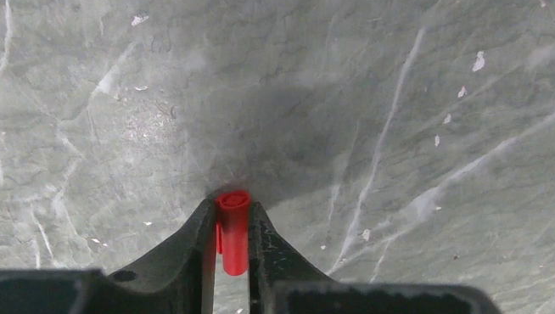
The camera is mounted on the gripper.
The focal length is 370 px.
The depth of point (211, 87) is 12 cm.
The estimated depth of point (531, 3) from the camera is 11 cm.
Point (142, 109) sits 12 cm from the camera.
